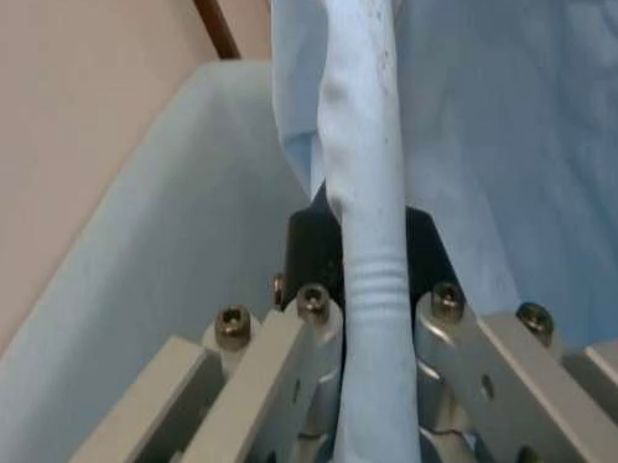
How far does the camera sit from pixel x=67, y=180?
22.4 inches.

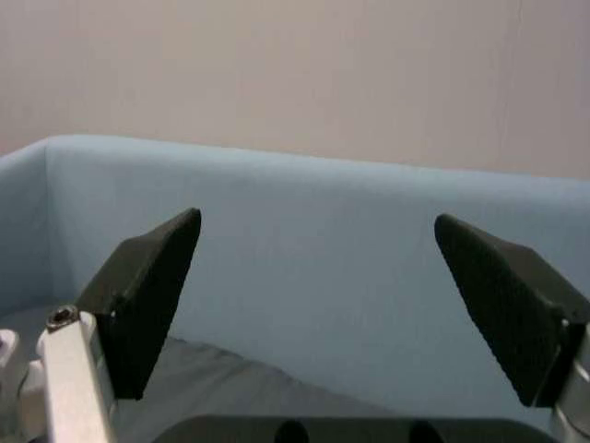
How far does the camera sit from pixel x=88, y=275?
34.8 inches.

